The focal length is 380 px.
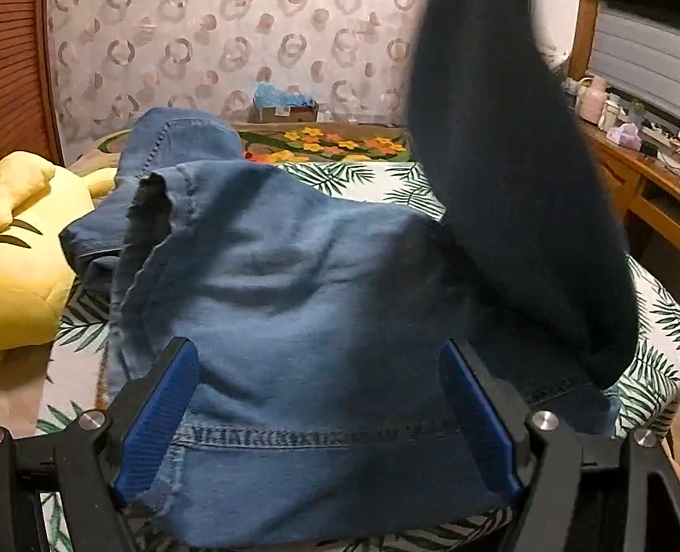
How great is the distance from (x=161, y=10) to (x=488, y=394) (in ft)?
6.906

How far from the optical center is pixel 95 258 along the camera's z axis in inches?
9.06

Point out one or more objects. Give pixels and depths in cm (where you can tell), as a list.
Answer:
- ring-patterned curtain [229,6]
- blue jeans [316,327]: 21.0 cm
- yellow plush toy [13,265]: 35.2 cm

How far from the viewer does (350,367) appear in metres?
0.199

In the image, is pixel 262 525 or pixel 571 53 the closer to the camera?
pixel 262 525

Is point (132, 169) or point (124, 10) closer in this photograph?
point (132, 169)

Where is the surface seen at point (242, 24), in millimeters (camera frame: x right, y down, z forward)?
(-492, -1287, 1602)

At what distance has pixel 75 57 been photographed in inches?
54.41

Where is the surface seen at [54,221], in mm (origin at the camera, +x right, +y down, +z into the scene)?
(-442, -77, 467)

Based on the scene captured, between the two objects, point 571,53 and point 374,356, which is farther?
point 571,53

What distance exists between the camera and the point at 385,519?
158 millimetres

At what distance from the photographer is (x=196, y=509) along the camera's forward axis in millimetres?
137

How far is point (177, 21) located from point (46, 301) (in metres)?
1.773

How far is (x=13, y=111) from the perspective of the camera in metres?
0.626

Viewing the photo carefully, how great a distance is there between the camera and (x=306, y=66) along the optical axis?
184.4cm

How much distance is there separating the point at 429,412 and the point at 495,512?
7.9 centimetres

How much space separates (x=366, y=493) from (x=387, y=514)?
1.7 centimetres

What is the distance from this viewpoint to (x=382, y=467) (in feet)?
0.558
